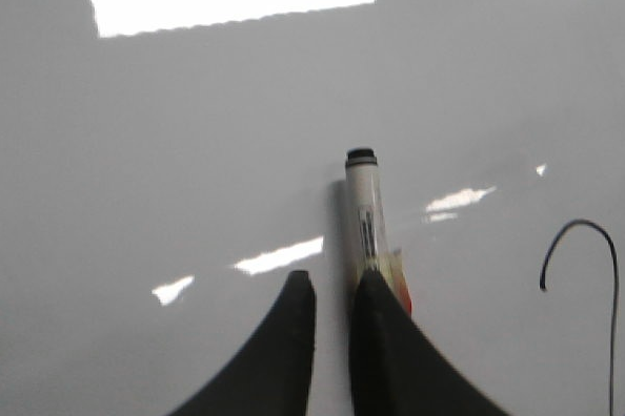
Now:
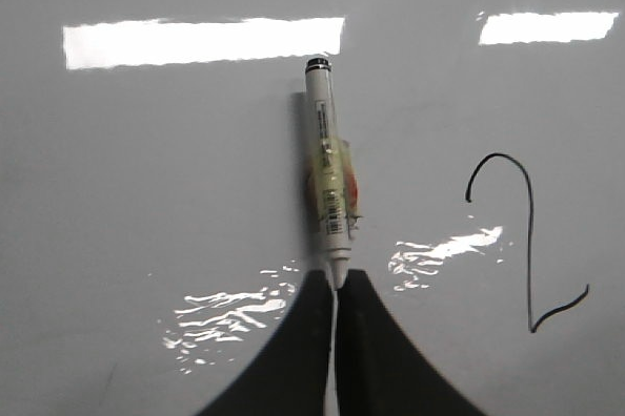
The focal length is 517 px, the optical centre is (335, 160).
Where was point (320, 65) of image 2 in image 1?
[364, 159]
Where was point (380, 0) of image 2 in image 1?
[434, 36]
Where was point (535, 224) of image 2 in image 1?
[620, 305]
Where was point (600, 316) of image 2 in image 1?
out of view
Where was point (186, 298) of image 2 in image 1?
out of view
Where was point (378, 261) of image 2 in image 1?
hidden
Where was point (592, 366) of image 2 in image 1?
out of view
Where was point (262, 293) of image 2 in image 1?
out of view
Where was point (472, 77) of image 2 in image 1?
[547, 123]
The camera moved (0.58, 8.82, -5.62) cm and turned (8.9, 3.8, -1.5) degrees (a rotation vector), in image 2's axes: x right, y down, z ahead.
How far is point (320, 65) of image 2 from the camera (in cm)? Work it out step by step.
Match in image 1: (364, 159)
Lens distortion: small
Without the rotation = (364, 159) rotated by (-8.9, -3.8, 1.5) degrees = (329, 240)
Parallax in y = 240 − 65 = 175 px
Pixels from centre = 240 − 160 = 80 px
Depth = (focal length × move down − pixels from centre × move ahead) ÷ parallax = (517 × 8.82 − 80 × (-5.62)) ÷ 175 = (4559.94 − (-449.6)) ÷ 175 = 5009.54 ÷ 175 = 28.6 cm
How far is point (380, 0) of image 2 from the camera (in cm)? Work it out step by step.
Match in image 1: (434, 36)
Lens distortion: small
Without the rotation = (434, 36) rotated by (-8.9, -3.8, 1.5) degrees = (399, 121)
Parallax in y = 121 − 0 = 121 px
Pixels from centre = 121 − 160 = -39 px
Depth = (focal length × move down − pixels from centre × move ahead) ÷ parallax = (517 × 8.82 − (-39) × (-5.62)) ÷ 121 = (4559.94 − 219.18) ÷ 121 = 4340.76 ÷ 121 = 35.9 cm
